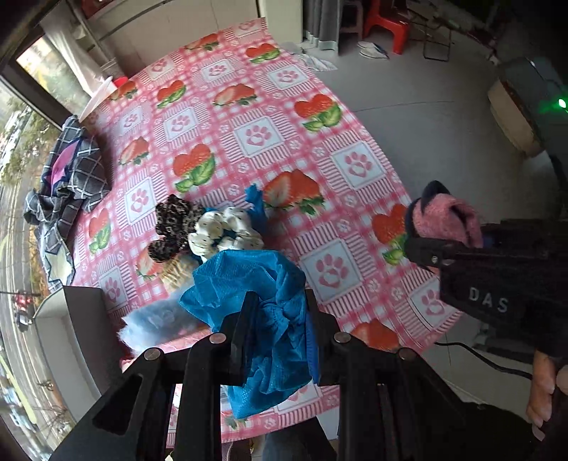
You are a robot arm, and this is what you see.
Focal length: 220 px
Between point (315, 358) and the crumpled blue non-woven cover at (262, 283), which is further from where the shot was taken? The crumpled blue non-woven cover at (262, 283)
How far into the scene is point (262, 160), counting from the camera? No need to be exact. Approx. 0.33 metres
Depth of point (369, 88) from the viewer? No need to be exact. Approx. 1.00 metres
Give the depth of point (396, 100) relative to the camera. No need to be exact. Approx. 0.98 metres
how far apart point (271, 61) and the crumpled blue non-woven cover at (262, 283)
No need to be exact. Approx. 0.51 metres
